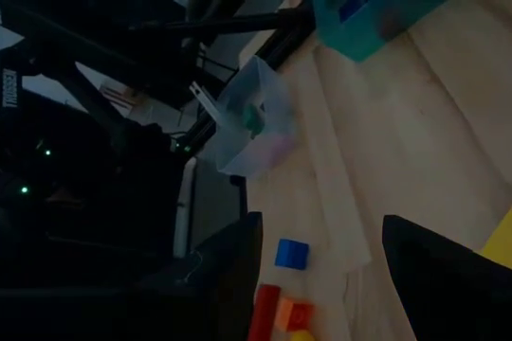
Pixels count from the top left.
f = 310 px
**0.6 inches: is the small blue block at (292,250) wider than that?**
Yes.

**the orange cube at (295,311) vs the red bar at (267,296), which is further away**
The red bar.

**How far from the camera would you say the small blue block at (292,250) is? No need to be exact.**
14 inches.

